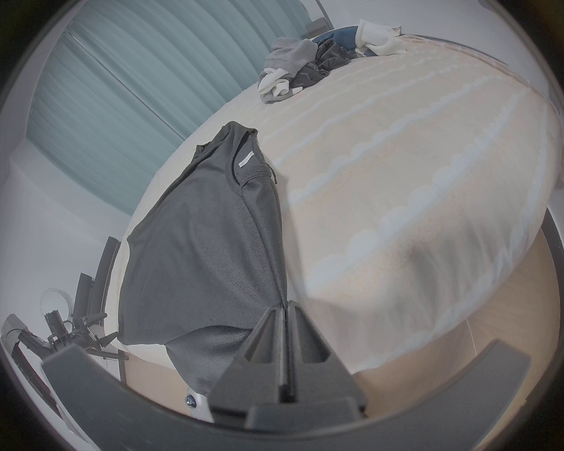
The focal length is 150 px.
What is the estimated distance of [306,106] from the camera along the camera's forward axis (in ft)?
0.772

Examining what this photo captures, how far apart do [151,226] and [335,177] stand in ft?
1.507

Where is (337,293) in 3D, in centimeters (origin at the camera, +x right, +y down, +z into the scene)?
(3.7, 4.4, 9.0)

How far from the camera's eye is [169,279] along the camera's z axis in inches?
7.22

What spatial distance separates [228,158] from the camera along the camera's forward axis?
0.797 ft

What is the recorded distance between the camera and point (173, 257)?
202 mm

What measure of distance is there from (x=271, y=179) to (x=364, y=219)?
0.341 feet

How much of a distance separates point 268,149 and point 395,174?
17.8cm

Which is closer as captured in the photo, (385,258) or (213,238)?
(385,258)

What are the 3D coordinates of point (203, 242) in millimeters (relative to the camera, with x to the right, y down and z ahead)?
(-96, 22, 174)

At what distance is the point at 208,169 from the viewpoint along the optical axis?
0.289 metres

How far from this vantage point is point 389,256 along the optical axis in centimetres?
8.3

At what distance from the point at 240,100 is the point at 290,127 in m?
0.678

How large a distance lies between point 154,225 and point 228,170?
0.282 m

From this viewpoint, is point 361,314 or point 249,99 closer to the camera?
point 361,314

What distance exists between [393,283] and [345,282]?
0.030m

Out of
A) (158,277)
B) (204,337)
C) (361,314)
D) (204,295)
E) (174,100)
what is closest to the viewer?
(361,314)

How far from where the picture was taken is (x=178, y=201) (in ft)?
0.984

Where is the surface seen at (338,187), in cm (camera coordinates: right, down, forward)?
(5.0, -3.3, 12.6)

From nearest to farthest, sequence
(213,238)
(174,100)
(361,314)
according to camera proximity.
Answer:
1. (361,314)
2. (213,238)
3. (174,100)

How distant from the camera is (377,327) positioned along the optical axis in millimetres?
70

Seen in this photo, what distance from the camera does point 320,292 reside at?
0.096 meters

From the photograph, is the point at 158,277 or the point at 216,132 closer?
the point at 158,277
